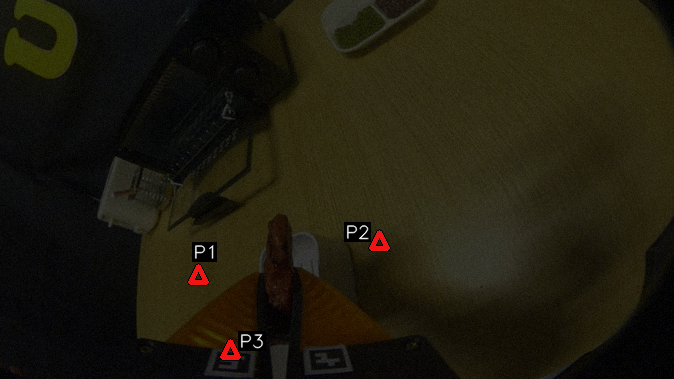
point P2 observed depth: 21.7 centimeters
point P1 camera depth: 40.2 centimeters
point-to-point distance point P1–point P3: 39.8 centimeters
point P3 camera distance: 7.1 centimeters
